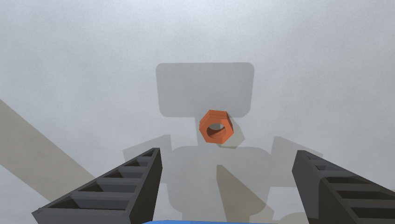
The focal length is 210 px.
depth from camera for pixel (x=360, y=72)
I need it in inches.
4.8 inches
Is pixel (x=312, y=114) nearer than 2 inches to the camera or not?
nope
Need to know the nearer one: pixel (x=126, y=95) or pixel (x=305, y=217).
pixel (x=126, y=95)
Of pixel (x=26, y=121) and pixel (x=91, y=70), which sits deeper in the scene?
pixel (x=26, y=121)
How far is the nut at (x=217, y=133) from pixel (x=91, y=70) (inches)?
3.5 inches
